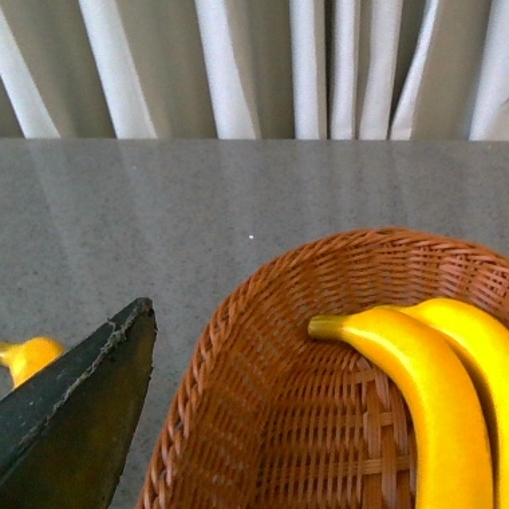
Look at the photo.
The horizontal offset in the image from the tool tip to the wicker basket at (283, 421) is 39 mm to the left.
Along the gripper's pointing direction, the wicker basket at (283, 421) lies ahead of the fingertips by 137 mm.
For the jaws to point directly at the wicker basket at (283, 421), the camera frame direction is down.
